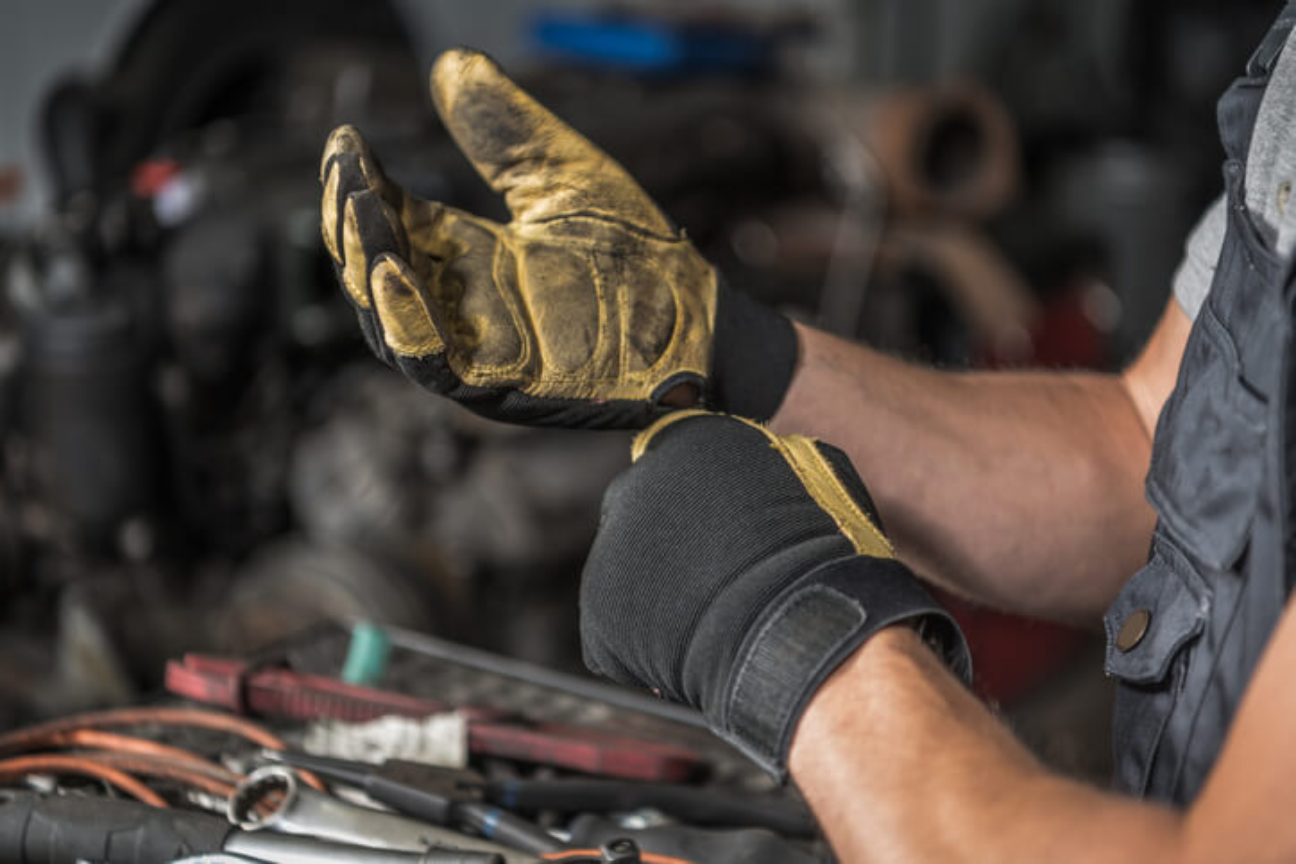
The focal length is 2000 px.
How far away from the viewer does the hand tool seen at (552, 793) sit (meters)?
0.829 meters.

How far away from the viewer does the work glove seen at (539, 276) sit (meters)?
0.811 meters.

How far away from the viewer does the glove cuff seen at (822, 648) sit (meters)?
0.678 meters.

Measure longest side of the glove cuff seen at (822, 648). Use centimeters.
Around 8.5 centimeters long.

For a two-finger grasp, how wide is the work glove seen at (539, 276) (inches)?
I'd put it at 4.6 inches.

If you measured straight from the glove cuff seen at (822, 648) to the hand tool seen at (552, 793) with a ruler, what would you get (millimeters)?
That's roughly 196 millimeters.

